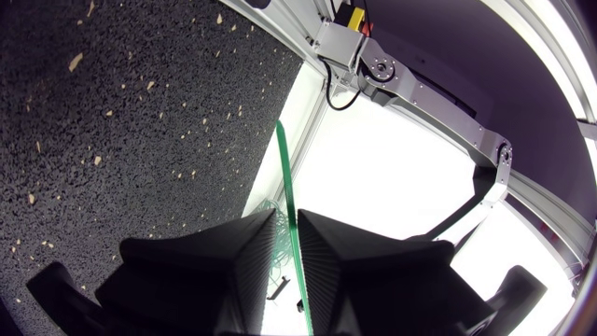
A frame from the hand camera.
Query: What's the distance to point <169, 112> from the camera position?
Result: 0.134 m
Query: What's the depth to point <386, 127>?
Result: 0.670 m
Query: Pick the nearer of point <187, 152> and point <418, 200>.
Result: point <187, 152>
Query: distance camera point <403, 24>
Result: 1.816 m
